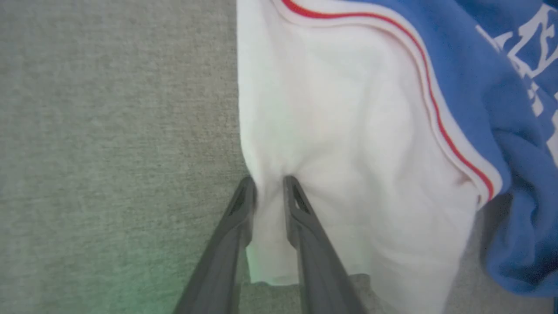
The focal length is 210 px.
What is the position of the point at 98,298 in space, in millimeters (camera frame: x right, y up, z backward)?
(-64, -52, -73)

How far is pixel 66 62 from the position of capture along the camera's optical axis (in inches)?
3.02

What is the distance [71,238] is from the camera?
7.2 centimetres

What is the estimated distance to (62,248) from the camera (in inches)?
2.80

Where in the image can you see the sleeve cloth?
[268,181]

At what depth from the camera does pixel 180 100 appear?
0.084m

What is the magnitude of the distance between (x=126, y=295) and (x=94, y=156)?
0.052 metres

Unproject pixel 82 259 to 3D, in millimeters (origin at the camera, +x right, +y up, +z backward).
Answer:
(-68, -37, -72)

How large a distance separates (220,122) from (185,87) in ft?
0.065

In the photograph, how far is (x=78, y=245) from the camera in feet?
0.237

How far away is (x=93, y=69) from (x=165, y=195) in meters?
0.055

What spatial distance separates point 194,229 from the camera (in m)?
0.081

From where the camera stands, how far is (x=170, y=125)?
0.082 m

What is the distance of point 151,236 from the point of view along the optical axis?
0.077m
